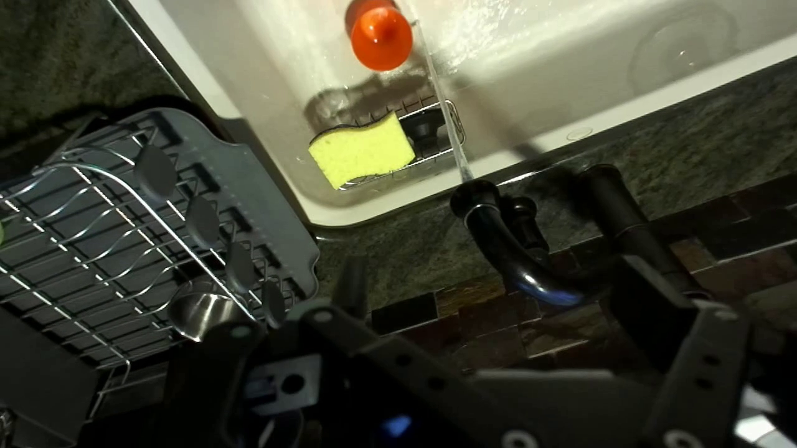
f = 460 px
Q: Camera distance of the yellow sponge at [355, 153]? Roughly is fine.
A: It's roughly 564 mm from the lens.
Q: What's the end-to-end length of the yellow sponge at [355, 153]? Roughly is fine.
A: Around 115 mm, longest side.
